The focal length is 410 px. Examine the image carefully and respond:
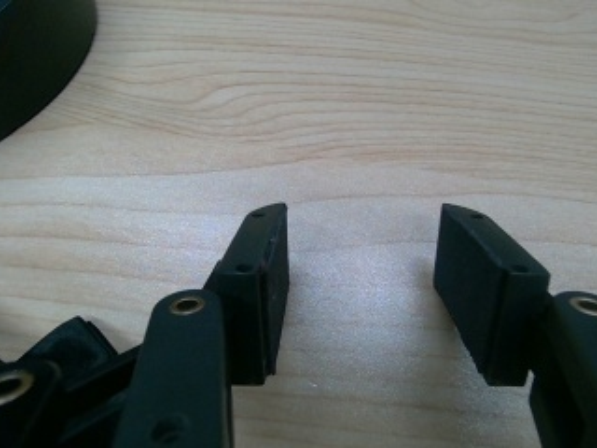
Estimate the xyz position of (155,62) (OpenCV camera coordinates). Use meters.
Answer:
(-0.054, -0.062, 0.159)

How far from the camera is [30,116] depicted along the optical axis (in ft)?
0.480

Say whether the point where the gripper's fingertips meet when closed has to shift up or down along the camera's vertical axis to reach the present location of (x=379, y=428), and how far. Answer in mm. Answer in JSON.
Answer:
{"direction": "down", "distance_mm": 41}

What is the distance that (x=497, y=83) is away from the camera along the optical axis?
0.144 m

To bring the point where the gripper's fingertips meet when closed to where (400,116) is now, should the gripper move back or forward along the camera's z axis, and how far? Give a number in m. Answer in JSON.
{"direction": "forward", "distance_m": 0.027}

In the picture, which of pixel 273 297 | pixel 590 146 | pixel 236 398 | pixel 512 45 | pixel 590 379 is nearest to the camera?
pixel 590 379

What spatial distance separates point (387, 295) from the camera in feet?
0.353

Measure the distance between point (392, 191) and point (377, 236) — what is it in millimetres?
17

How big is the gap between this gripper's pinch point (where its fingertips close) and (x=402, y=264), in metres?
0.012

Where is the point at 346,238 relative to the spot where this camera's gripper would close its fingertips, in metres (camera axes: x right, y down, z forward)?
(-0.004, -0.002, 0.005)

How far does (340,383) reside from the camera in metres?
0.098

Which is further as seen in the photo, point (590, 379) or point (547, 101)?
point (547, 101)

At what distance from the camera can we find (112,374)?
0.210ft

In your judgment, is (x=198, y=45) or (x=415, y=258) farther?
(x=198, y=45)

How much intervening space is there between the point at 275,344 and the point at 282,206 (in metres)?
0.033

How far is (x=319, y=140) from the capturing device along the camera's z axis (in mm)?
135

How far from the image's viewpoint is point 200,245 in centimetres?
11.8

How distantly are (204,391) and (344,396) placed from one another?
55 millimetres

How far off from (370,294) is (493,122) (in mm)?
77

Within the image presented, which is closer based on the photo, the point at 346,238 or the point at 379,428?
the point at 379,428

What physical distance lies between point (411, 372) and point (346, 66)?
0.112 metres

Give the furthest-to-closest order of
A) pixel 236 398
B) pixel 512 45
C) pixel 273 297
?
pixel 512 45
pixel 236 398
pixel 273 297

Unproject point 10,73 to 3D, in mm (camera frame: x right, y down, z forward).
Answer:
(-91, -48, 135)

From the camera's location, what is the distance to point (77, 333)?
0.298 ft

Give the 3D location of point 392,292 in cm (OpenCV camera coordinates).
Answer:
(2.6, 1.8, 10.8)

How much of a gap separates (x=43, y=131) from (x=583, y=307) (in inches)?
6.40

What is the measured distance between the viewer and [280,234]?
3.45 inches
